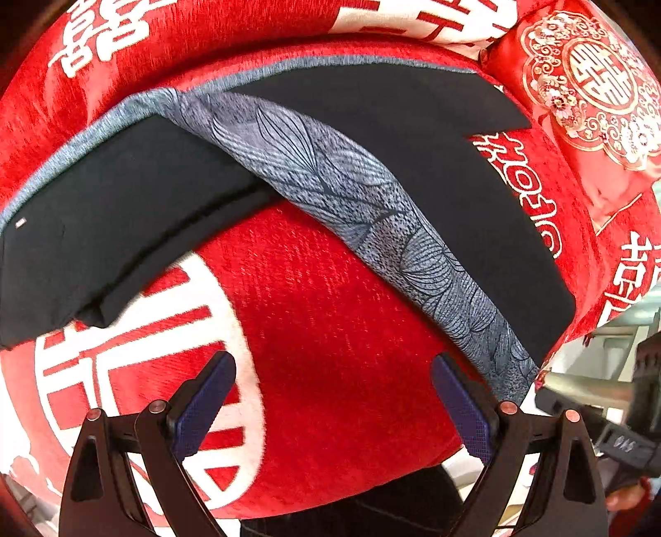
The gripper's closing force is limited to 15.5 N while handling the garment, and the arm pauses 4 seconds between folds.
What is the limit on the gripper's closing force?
15.5 N
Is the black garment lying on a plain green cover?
No, it is lying on red fabric with pale characters and patterns.
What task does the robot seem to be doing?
It seems to be handling or folding a black garment with a grey patterned band on a bed or similar soft surface.
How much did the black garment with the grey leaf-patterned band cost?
The photo can't tell us what the garment cost.
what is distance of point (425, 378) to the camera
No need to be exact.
0.17 meters
